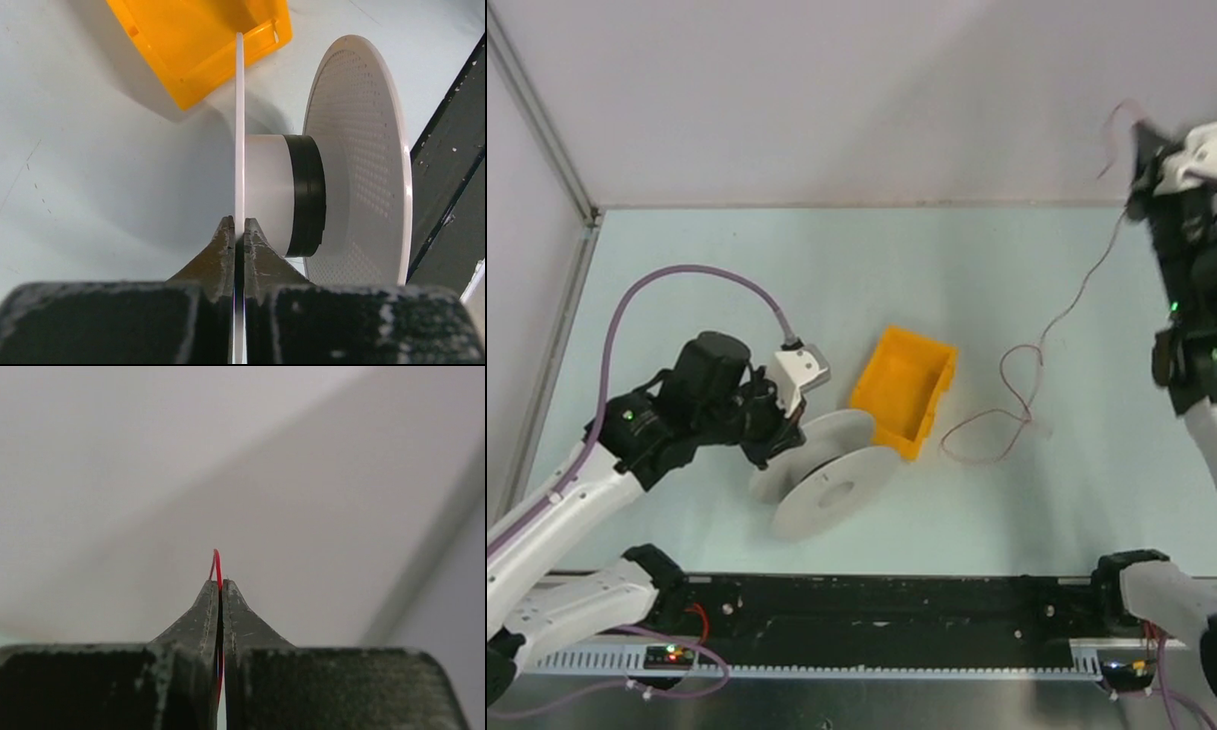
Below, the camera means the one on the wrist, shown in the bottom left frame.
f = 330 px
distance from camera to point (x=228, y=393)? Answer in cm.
I'd estimate 48.8 centimetres.
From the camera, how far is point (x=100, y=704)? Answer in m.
It's 0.030 metres away.
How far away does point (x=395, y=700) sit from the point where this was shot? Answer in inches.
Roughly 1.3 inches from the viewpoint.
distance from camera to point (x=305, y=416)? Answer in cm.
Roughly 49.8 centimetres from the viewpoint.
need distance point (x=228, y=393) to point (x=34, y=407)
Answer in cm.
I'd say 31.7 centimetres.
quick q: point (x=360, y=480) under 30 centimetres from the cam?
no
